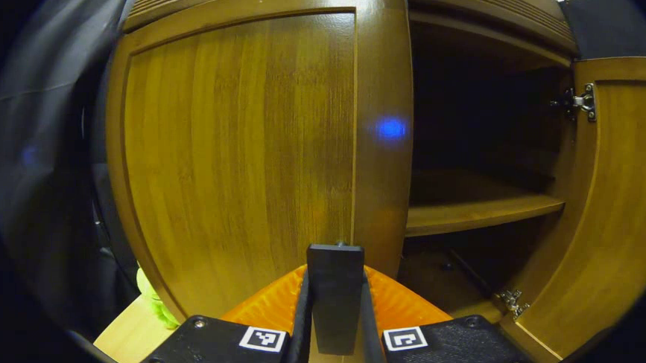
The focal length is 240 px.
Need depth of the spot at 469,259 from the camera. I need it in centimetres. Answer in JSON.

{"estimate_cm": 42.9}

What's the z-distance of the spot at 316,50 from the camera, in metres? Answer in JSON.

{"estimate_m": 0.132}

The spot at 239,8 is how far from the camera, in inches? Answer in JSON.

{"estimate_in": 4.8}

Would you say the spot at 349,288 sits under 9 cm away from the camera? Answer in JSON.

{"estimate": false}

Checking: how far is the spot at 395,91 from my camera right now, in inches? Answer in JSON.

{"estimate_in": 4.8}

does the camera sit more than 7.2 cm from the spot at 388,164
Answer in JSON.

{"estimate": true}

